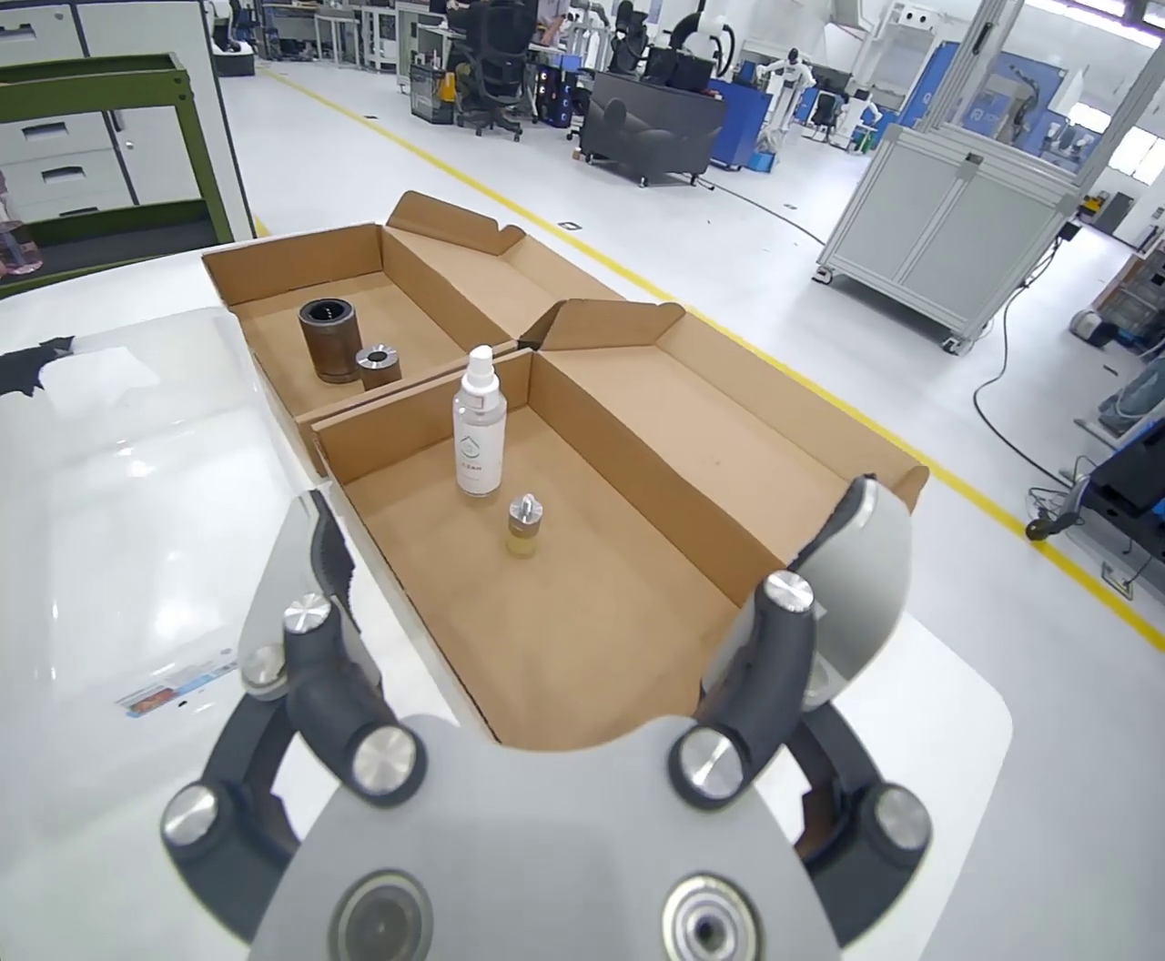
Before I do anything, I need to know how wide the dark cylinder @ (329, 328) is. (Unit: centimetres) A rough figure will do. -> 5 cm
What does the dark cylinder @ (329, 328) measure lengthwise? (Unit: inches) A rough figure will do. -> 3 in
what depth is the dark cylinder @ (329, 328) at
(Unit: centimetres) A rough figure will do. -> 40 cm
